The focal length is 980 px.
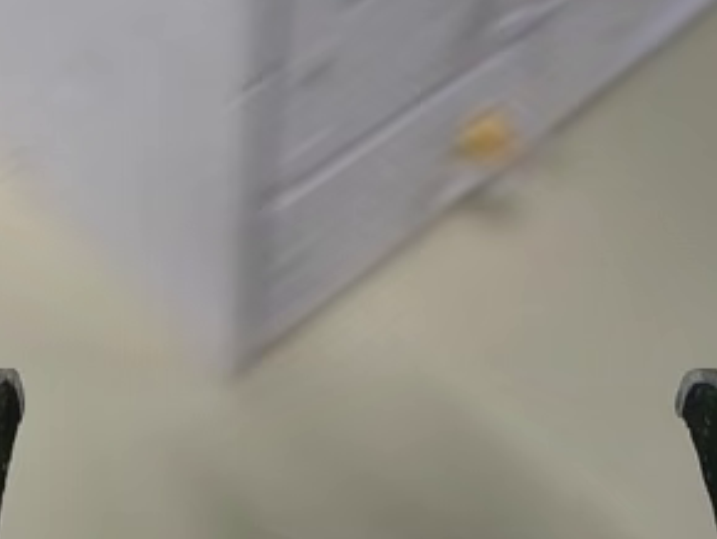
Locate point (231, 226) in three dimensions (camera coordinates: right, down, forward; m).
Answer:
(-0.026, -0.009, 0.198)

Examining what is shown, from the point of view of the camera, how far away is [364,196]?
232 millimetres

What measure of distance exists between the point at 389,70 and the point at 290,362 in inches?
3.33

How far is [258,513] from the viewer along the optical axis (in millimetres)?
223

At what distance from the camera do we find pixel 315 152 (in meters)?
0.198

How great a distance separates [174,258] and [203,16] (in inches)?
2.85

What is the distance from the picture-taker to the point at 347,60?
0.618 ft

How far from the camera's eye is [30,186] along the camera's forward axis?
268 millimetres

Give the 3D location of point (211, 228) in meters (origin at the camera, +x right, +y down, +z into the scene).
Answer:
(-0.031, -0.009, 0.205)

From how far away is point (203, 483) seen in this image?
0.743 feet

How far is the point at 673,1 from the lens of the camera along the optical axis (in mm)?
354

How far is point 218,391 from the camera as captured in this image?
0.801 ft

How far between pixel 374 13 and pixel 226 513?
4.53 inches

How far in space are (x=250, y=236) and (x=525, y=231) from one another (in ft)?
0.387

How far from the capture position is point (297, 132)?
189 millimetres

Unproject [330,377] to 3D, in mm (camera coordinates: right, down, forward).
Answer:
(-8, 28, 252)
